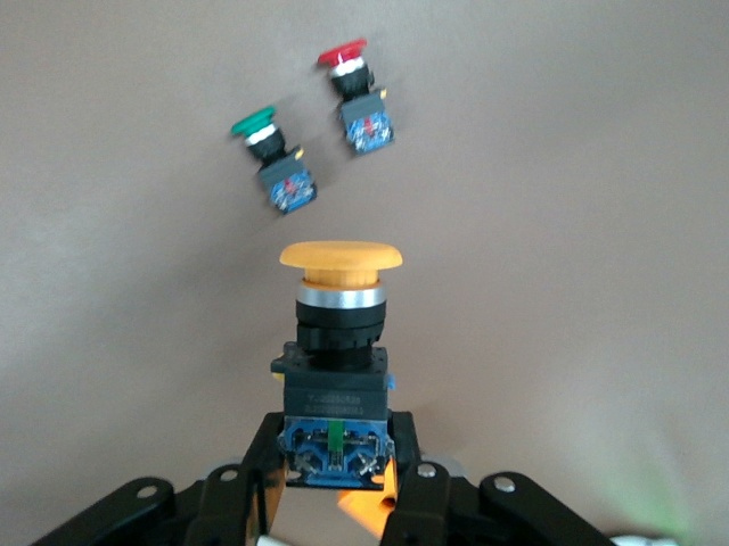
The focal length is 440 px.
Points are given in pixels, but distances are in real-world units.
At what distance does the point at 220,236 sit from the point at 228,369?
0.135 metres

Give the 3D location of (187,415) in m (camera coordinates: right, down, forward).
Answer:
(-0.182, 0.143, 0.443)

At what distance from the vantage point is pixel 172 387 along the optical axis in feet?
1.410

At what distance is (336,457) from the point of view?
0.137 m

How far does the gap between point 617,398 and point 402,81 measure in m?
0.418

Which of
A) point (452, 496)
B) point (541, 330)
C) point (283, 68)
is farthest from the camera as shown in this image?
point (541, 330)

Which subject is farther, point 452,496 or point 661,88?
point 661,88

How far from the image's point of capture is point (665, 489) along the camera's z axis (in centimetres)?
56.0

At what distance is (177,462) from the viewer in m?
0.462

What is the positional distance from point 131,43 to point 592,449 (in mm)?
618

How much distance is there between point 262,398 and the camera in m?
0.445

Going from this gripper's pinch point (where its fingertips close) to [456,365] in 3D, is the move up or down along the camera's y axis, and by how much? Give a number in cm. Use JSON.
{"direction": "down", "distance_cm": 3.5}

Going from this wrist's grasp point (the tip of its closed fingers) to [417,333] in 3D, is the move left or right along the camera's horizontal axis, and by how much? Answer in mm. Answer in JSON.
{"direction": "right", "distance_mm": 61}

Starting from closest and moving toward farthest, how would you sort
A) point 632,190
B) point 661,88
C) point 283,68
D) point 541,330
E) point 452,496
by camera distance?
1. point 452,496
2. point 283,68
3. point 661,88
4. point 632,190
5. point 541,330

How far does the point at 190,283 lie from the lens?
39.4 cm

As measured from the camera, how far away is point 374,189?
38.3 centimetres

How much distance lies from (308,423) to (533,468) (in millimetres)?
479

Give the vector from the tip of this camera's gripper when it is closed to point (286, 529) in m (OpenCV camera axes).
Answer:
(-0.084, 0.238, 0.347)

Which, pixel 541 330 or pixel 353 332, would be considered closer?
pixel 353 332

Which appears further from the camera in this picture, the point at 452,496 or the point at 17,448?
the point at 17,448

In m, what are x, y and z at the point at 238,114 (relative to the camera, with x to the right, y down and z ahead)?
(-0.102, -0.128, 0.349)

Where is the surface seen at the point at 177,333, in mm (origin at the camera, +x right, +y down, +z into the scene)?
(-178, 55, 410)

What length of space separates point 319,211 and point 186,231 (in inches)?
4.55

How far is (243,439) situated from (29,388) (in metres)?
0.206

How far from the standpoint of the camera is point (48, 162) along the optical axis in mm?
345

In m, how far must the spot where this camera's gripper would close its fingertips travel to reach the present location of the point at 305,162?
0.260

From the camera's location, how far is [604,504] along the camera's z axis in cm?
55.8
